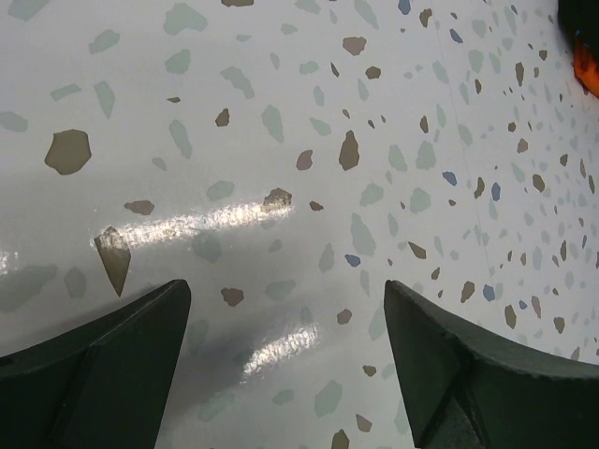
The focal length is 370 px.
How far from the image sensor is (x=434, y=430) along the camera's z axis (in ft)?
0.304

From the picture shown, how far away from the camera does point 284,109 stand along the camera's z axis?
0.194 m

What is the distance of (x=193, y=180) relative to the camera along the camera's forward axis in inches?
6.49

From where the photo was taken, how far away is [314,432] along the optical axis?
18.3 cm

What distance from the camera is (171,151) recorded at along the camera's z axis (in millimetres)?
161

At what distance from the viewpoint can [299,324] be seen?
0.185m

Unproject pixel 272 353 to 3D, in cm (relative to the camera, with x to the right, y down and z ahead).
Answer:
(-1.6, 6.1, 17.6)

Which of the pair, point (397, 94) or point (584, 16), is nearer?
point (397, 94)

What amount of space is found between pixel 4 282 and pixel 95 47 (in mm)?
98

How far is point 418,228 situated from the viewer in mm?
238

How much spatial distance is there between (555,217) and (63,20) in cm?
39.0

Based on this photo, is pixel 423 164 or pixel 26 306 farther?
pixel 423 164

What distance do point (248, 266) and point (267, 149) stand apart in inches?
2.36

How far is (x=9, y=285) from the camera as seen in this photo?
127mm

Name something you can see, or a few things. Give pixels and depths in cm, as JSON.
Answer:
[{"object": "bare tabletop", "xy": [281, 140], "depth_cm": 19.1}]

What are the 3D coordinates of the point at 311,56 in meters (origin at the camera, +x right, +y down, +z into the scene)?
(0.003, -0.098, 0.207)

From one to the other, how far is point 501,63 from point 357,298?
0.842 ft

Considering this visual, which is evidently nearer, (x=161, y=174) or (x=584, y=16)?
(x=161, y=174)
